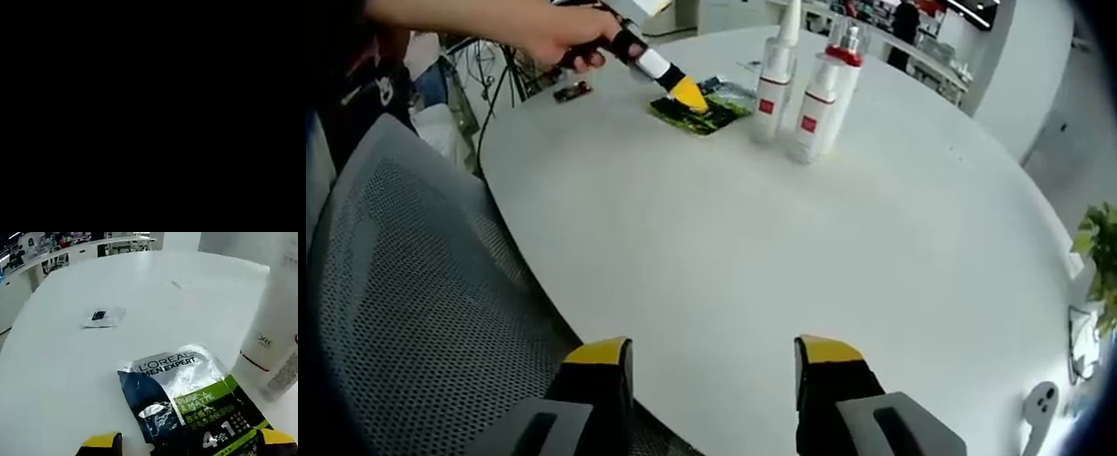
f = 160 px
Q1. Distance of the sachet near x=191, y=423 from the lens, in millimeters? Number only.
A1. 122

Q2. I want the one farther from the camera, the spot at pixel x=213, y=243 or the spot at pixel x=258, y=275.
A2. spot at pixel x=213, y=243

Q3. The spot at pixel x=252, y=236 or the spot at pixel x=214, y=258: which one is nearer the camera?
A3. spot at pixel x=214, y=258

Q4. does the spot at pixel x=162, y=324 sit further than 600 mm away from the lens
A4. no

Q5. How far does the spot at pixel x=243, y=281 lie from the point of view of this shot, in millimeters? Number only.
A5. 446

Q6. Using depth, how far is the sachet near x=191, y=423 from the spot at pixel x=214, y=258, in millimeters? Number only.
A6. 890

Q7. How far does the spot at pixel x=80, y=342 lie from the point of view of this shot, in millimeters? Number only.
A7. 217

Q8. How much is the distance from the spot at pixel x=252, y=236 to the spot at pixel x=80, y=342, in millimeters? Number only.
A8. 2940

